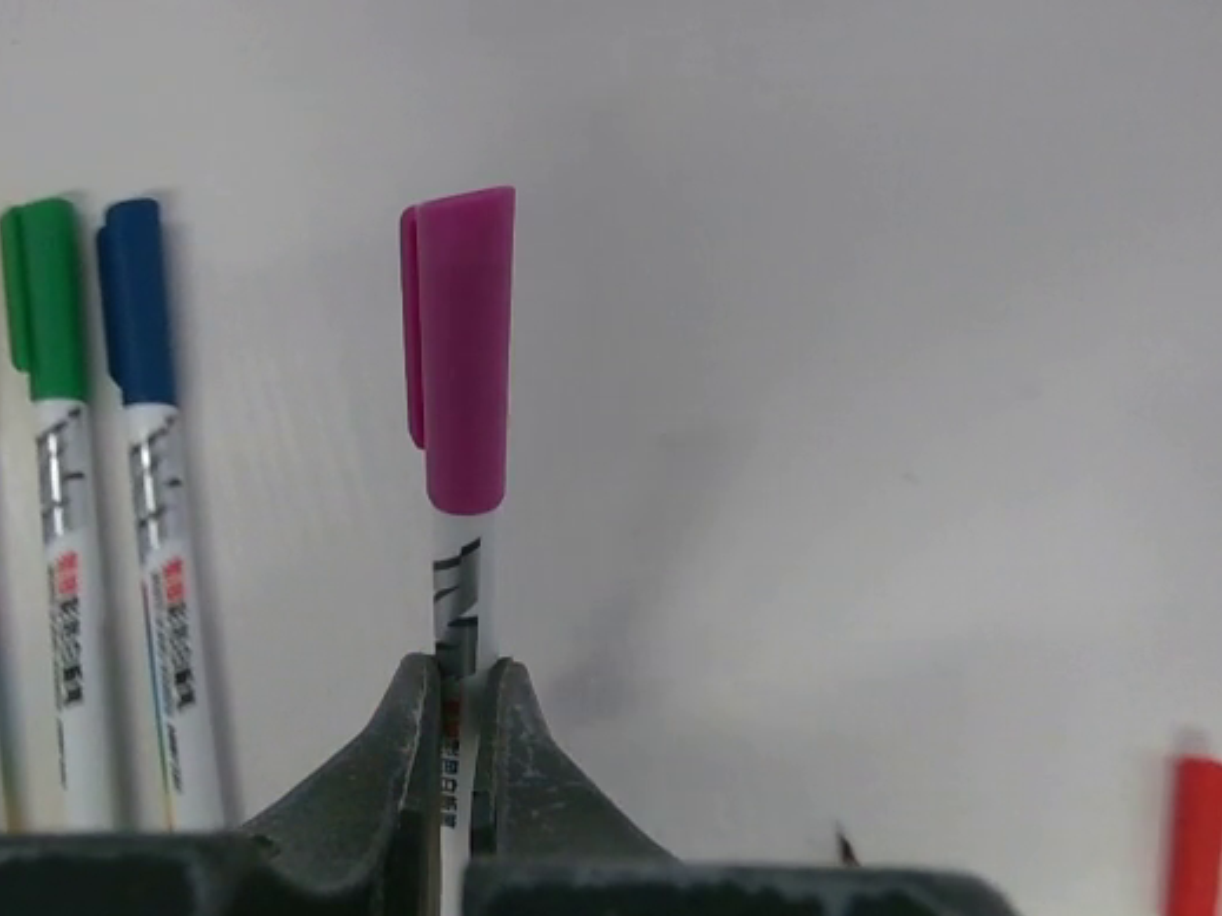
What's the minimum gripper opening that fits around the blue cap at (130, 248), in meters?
0.013 m

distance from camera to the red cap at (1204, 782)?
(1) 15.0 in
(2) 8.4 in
(2) 8.4 in

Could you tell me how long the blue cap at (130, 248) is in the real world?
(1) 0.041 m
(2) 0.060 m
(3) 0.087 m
(1) 0.041 m

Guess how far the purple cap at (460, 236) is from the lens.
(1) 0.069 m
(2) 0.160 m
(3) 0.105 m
(3) 0.105 m

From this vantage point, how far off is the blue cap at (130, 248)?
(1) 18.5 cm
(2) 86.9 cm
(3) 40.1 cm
(1) 18.5 cm

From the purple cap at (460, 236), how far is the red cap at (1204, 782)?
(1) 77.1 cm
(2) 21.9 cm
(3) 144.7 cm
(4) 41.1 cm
(2) 21.9 cm

